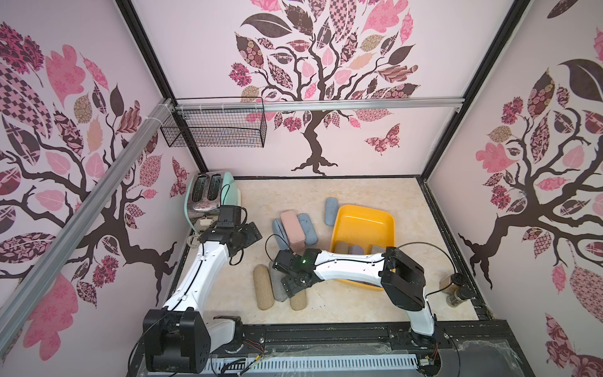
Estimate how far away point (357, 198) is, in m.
1.149
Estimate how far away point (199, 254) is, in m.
0.524
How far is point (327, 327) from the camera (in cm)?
78.6
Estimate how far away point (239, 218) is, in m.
0.681
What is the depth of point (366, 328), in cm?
78.4
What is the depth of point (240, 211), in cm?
69.1
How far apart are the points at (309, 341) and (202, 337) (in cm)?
44.3
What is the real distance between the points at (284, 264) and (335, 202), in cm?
51.6
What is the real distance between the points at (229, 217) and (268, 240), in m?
0.140
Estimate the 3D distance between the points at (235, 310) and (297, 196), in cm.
57.4
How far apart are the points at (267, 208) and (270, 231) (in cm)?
13.7
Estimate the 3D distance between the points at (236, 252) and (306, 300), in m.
0.318
